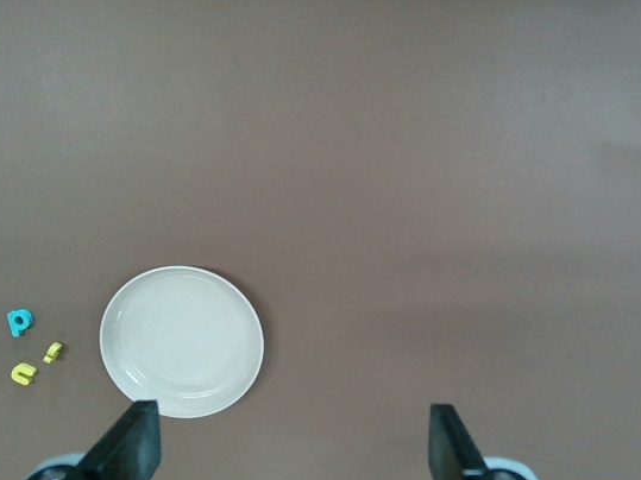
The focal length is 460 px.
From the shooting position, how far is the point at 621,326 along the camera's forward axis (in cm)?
59.5

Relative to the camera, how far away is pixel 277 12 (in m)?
0.520

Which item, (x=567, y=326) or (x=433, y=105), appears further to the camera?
(x=567, y=326)

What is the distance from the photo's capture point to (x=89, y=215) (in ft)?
1.824

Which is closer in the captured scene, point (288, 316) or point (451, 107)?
point (451, 107)

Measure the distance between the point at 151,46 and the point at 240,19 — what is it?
0.346 feet

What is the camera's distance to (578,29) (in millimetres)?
530

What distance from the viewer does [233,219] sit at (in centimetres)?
56.1

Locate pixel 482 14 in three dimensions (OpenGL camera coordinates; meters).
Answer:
(0.186, 0.259, -0.526)

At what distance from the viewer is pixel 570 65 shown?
0.537 m

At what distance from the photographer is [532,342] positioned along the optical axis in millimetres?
597

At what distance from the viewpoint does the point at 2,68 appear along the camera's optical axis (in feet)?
1.720

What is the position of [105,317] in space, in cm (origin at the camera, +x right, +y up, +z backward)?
(-25.8, -9.4, -55.3)

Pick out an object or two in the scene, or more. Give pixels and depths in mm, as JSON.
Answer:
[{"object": "beige plate", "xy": [182, 341], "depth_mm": 583}]

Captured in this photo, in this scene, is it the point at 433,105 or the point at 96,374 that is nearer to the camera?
the point at 433,105

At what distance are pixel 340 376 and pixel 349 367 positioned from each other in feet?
0.052

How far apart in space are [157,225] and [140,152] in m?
0.087

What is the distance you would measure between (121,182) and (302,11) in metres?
0.289
